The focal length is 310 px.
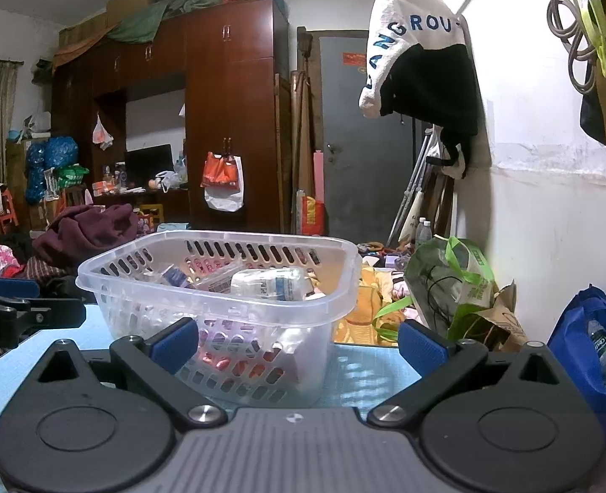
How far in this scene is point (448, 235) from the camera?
148.0cm

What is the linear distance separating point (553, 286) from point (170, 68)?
2903 millimetres

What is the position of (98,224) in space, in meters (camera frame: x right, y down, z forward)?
(-0.711, -0.077, 0.928)

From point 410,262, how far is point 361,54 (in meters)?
2.217

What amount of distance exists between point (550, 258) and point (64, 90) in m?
4.125

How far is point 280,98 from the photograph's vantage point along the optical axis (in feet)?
7.517

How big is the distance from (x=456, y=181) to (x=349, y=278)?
132.7 cm

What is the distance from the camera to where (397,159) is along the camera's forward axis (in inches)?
98.51

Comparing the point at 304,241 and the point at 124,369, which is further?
the point at 304,241

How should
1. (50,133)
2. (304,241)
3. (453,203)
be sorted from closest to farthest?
(304,241)
(453,203)
(50,133)

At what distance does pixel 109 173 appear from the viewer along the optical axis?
2.801 m

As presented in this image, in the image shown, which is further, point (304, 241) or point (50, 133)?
point (50, 133)

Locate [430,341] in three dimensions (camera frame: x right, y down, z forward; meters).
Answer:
(0.044, 0.033, 0.099)

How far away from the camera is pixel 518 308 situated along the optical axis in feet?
2.493

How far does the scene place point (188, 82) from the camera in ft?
7.356

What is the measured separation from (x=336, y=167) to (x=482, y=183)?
1643mm

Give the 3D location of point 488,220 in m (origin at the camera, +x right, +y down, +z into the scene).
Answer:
(0.687, -0.095, 1.017)

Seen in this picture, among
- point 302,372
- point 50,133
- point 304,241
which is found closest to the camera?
point 302,372

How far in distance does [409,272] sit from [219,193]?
6.251ft

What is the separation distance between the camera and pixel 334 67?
7.699 feet

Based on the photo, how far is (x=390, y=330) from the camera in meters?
0.789

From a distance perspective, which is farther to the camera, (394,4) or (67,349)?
(394,4)

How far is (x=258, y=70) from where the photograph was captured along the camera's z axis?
7.049 ft
